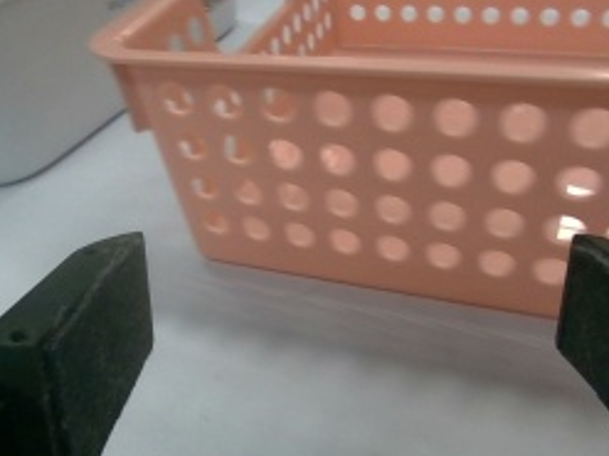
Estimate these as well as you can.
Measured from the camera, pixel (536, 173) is 5.0 inches away.
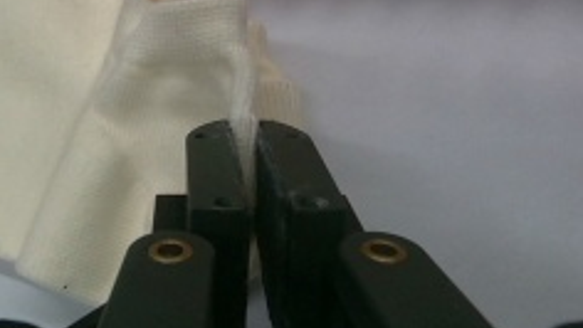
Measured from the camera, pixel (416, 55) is 5.7 inches away.
